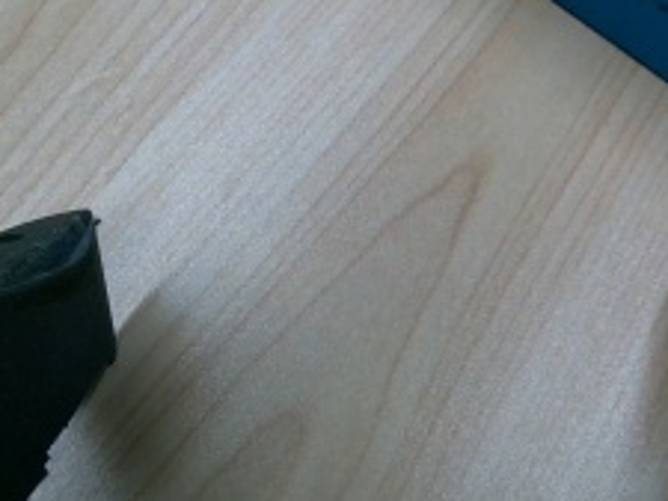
Prompt: From where this photo was taken, how far away is the spot at pixel (x=488, y=389)?
Response: 92 mm

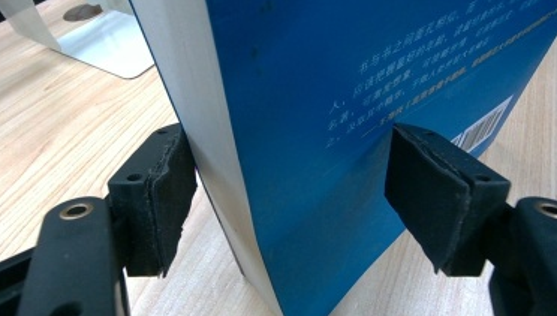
Prompt: From where this photo was taken, how far away is the spot at pixel (x=186, y=274)?
Response: 160 mm

